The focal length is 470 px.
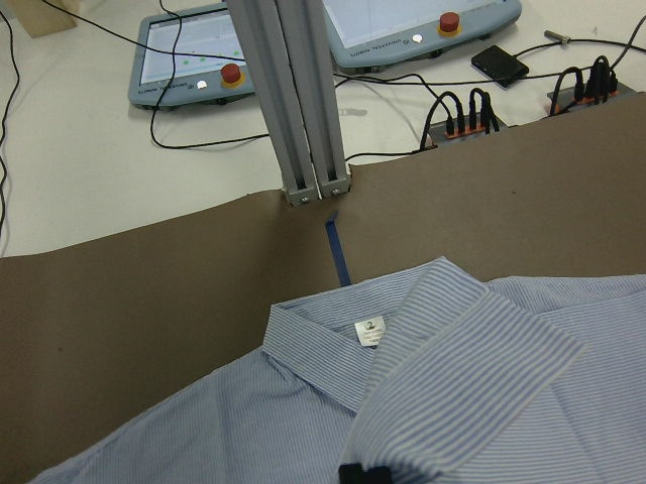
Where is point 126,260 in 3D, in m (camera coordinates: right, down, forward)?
(-0.202, 0.021, 0.478)

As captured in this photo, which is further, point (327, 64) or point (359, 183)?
point (359, 183)

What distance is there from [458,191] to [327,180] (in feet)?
0.436

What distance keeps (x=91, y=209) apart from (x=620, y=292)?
0.641 m

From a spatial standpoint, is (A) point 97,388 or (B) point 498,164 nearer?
(A) point 97,388

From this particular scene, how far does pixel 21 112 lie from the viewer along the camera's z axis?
78.9 centimetres

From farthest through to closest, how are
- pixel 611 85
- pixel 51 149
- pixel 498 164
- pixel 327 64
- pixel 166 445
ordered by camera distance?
pixel 51 149, pixel 611 85, pixel 498 164, pixel 166 445, pixel 327 64

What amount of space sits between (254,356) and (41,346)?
210 millimetres

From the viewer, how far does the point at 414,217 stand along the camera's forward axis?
462mm

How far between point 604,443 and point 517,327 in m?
0.230

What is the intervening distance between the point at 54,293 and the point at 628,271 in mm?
542

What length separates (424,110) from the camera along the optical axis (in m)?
0.673

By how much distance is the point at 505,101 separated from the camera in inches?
26.05

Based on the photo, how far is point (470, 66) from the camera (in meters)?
0.703

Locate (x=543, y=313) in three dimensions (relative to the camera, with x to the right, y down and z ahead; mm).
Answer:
(185, 61, 394)

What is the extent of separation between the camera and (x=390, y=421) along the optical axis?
16.8 centimetres

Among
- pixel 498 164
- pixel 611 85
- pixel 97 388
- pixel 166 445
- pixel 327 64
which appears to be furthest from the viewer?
pixel 611 85

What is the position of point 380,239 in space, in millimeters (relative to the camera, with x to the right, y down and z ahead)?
(54, -1, 453)

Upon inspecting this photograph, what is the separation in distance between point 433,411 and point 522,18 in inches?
29.95

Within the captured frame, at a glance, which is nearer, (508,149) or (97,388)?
(97,388)

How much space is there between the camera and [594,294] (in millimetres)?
396

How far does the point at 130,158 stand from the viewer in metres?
0.698

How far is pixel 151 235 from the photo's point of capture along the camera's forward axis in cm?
49.0
